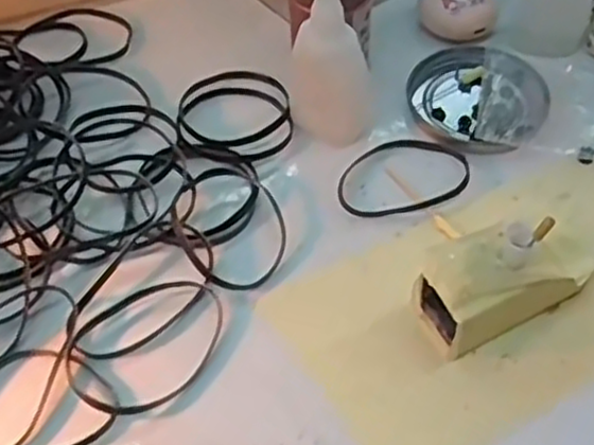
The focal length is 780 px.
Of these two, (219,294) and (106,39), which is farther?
(106,39)

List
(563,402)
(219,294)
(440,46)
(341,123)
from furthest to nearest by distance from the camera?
(440,46) → (341,123) → (219,294) → (563,402)

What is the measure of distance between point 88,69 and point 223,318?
17.9 centimetres

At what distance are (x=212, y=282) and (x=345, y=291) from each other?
0.060m

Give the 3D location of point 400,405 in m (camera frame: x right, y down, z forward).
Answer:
(0.044, 0.077, 0.329)

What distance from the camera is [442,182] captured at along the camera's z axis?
0.396 metres

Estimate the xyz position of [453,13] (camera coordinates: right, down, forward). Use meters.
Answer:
(0.093, -0.126, 0.456)

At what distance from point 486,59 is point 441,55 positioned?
0.087 ft

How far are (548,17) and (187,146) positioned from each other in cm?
22.7

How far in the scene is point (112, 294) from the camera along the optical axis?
36.8cm

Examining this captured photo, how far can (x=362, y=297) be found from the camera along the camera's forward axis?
362mm

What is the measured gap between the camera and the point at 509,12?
45.8cm

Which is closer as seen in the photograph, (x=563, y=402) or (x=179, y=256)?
(x=563, y=402)

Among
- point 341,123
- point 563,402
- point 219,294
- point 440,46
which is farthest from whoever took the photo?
point 440,46

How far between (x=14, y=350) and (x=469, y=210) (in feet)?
0.705

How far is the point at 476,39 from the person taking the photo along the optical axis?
46.0cm

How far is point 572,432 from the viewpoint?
0.315m

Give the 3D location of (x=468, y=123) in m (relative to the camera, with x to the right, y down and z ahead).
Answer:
(0.095, -0.055, 0.424)

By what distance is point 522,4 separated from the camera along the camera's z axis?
1.482ft

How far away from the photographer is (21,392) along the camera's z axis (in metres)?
0.340

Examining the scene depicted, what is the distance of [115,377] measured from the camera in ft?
1.124

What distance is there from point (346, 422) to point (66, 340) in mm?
124

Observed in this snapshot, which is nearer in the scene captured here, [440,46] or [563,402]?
[563,402]
